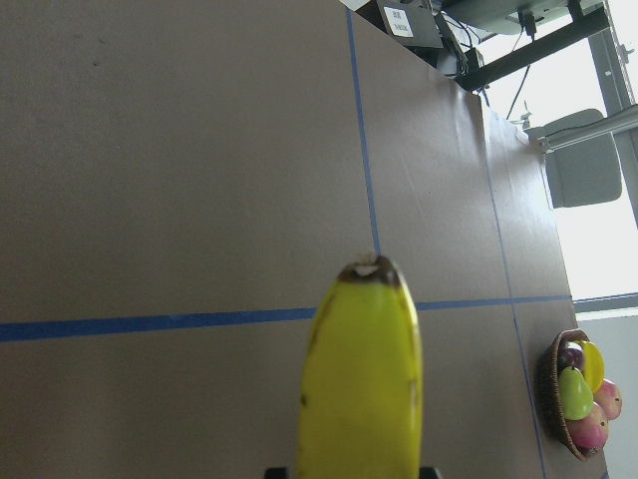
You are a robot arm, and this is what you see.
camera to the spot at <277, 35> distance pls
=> 487 millimetres.
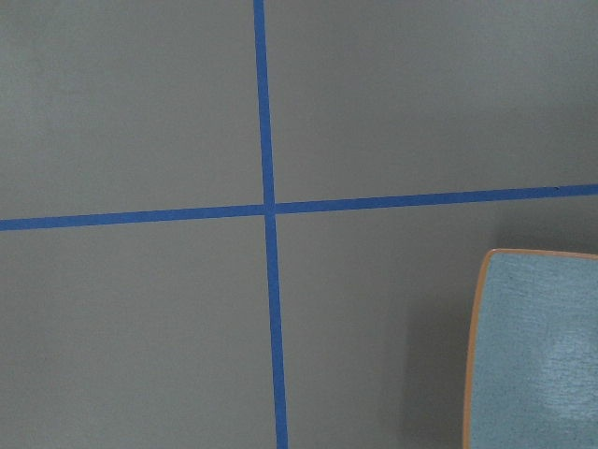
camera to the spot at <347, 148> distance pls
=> 409 millimetres.
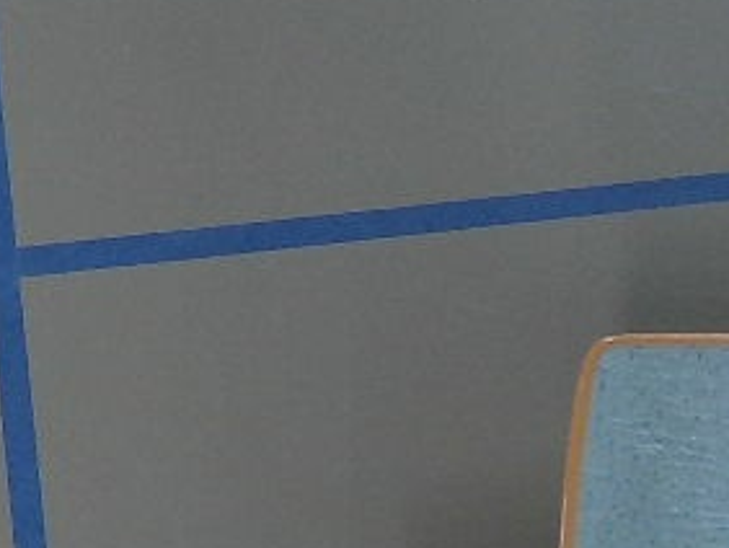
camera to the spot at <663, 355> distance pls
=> 350 millimetres.
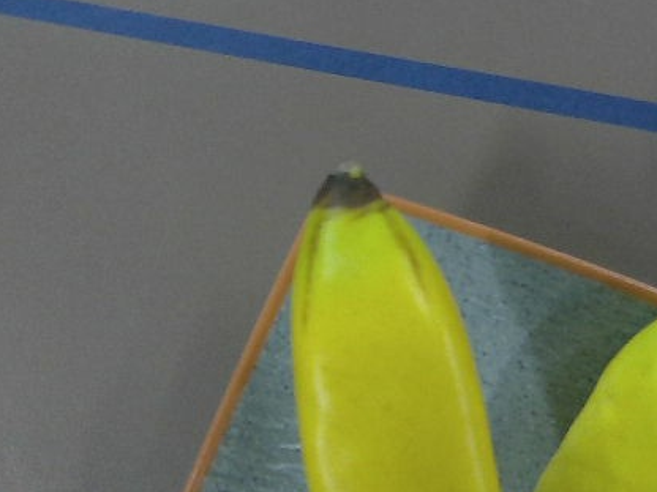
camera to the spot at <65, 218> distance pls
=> 284 millimetres.
